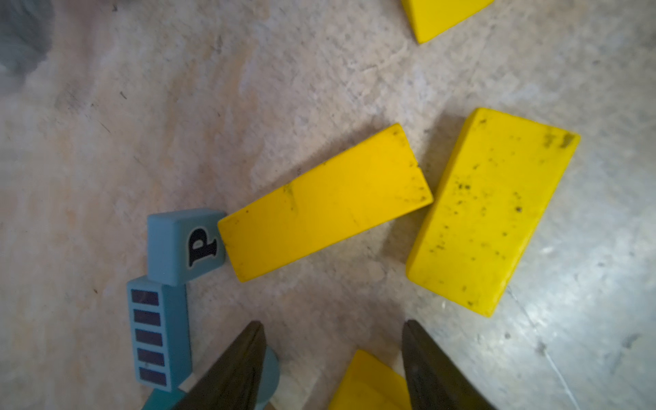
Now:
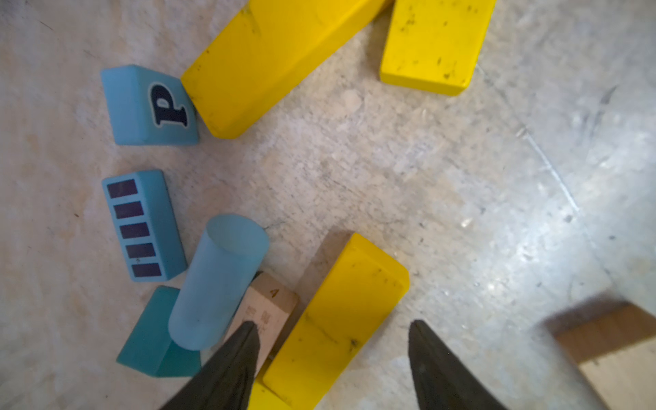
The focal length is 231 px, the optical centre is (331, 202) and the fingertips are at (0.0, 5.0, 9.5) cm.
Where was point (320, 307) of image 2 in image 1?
out of view
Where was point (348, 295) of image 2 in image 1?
out of view
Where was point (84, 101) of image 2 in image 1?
[124, 197]
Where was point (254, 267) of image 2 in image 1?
out of view
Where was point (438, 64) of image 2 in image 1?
[463, 291]
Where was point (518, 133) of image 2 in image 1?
[537, 351]
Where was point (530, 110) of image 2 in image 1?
[551, 334]
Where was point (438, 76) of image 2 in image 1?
[462, 300]
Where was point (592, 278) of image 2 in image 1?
out of view
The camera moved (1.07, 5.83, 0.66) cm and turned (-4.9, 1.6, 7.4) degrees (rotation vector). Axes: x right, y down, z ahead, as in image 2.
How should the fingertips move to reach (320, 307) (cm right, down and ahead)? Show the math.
In image 1: out of view, so can't triangulate
Depth by eye ≈ 10.4 cm
Right of the camera ≈ -0.5 cm
Down from the camera ≈ 4.4 cm
Offset = (right, down, depth) - fingertips = (-0.5, 4.4, 10.4) - (0.0, 5.0, 9.5) = (-0.5, -0.6, 0.9) cm
Would the fingertips close on that exact spot? maybe
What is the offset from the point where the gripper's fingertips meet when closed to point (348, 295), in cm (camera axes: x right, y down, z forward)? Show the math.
In image 1: out of view, so can't triangulate
Depth by eye ≈ 9.9 cm
Right of the camera ≈ 0.7 cm
Down from the camera ≈ 3.7 cm
Offset = (right, down, depth) - fingertips = (0.7, 3.7, 9.9) - (0.0, 5.0, 9.5) = (0.7, -1.3, 0.4) cm
Would the fingertips close on that exact spot? maybe
